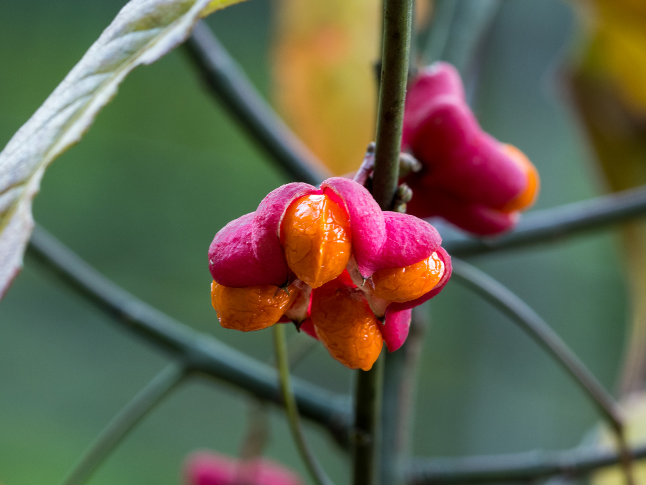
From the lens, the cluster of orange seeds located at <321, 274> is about 0.08 metres away.
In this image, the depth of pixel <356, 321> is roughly 0.09 metres.
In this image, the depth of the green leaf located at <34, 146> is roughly 0.08 metres.
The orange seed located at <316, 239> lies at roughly 0.08 metres from the camera.
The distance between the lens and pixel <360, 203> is 0.08 metres.
